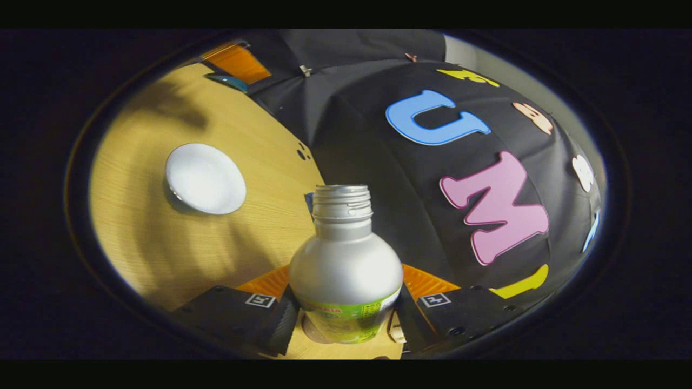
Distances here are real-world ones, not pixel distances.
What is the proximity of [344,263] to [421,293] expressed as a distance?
0.05 m

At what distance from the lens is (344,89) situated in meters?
0.65

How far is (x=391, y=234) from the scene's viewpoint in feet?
1.76

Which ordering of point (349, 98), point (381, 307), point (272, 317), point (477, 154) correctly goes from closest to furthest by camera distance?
point (272, 317), point (381, 307), point (477, 154), point (349, 98)

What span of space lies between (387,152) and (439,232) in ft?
1.16

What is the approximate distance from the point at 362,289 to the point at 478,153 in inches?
23.59

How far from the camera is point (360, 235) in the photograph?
9.2cm

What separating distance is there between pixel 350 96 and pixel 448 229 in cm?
73.5

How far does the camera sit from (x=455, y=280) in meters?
0.40

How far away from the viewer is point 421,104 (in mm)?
531

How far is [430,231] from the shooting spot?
18.55 inches

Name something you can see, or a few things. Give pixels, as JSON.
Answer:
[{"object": "teacup", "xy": [205, 178]}, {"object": "water bottle", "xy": [345, 269]}]

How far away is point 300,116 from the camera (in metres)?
0.70

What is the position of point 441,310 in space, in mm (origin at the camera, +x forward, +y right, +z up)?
(63, 48, -54)

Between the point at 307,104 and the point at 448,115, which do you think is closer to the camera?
the point at 448,115

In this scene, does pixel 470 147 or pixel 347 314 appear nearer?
pixel 347 314

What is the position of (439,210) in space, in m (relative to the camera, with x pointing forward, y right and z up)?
(0.464, 0.287, 0.002)

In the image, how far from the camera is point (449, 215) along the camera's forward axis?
0.45m
